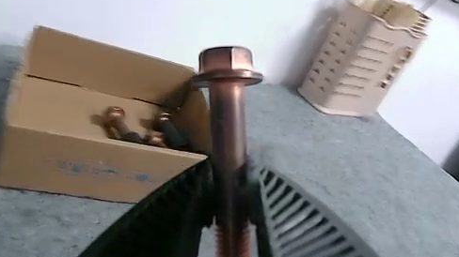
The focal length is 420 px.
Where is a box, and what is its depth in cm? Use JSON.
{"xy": [45, 152], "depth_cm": 26.8}
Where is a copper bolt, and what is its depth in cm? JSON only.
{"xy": [229, 173], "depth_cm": 11.6}
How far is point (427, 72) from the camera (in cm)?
85.9
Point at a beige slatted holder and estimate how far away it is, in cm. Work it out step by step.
Position in the image: (361, 59)
Edges: (322, 112), (398, 1)
Size in pixels = sqrt((398 - 322)^2 + (112 - 1)^2) = 135 px
Physical size: about 20.3 cm
Distance from the camera = focal length * physical size / size in pixels = 420 * 20.3 / 135 = 63.2 cm
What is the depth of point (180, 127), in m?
0.428
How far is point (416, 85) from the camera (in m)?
0.864
